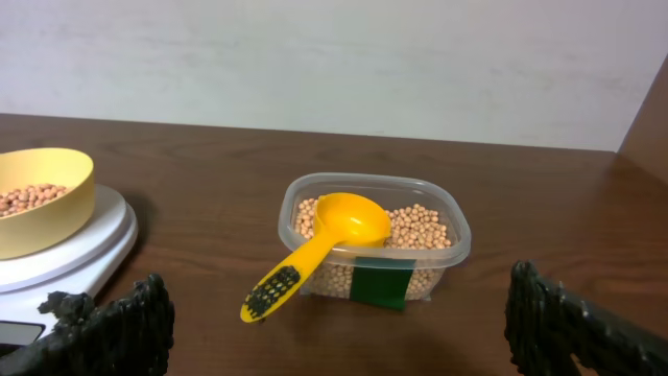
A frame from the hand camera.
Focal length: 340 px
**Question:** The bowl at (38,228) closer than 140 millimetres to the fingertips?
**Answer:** nope

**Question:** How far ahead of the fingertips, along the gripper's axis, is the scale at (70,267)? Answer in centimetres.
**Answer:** 14.5 centimetres ahead.

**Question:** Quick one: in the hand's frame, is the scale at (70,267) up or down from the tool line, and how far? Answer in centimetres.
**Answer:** Shift 10.1 centimetres down.

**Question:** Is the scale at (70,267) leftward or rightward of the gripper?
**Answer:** Pretty sure it's left.

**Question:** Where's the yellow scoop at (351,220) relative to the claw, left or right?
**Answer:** Right, no doubt.

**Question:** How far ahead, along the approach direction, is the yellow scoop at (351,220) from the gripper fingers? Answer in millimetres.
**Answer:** 180 millimetres from the fingertips.

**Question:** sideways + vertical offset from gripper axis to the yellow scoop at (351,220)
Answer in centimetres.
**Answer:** Move 1.6 centimetres right and 7.6 centimetres down.

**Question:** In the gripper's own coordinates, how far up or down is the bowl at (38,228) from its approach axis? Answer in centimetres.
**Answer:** Shift 6.3 centimetres down.

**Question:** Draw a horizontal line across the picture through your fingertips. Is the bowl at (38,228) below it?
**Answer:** Nope.

